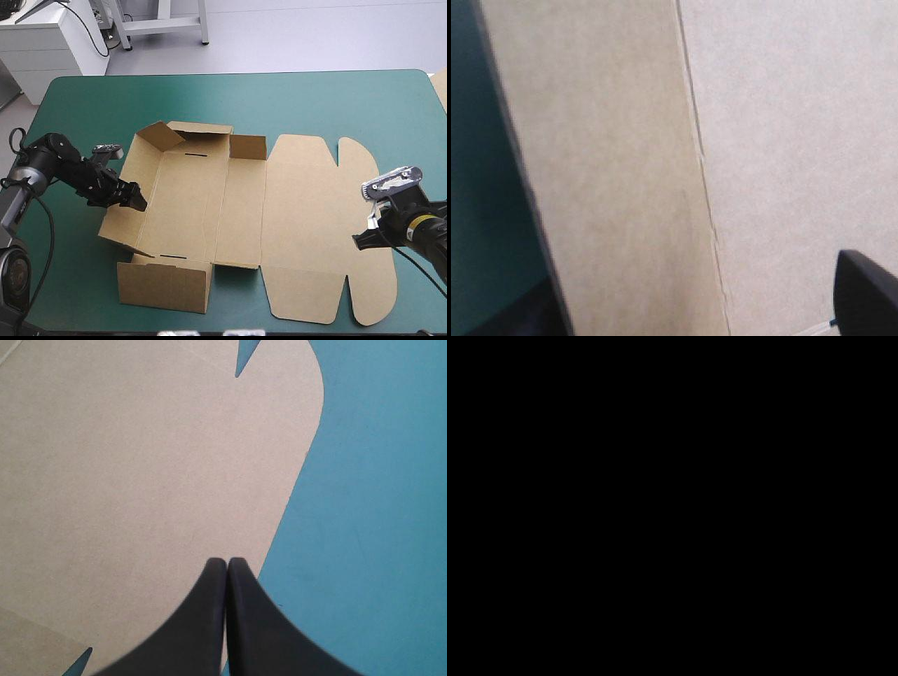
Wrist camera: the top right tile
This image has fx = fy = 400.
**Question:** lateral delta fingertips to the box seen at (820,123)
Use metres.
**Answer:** The lateral move that lines the hand up with the box seen at (820,123) is 0.052m right.

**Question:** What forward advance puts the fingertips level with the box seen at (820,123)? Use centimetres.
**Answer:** In the pointing direction, the distance still to close between the jaws and the box seen at (820,123) is 9.0cm.

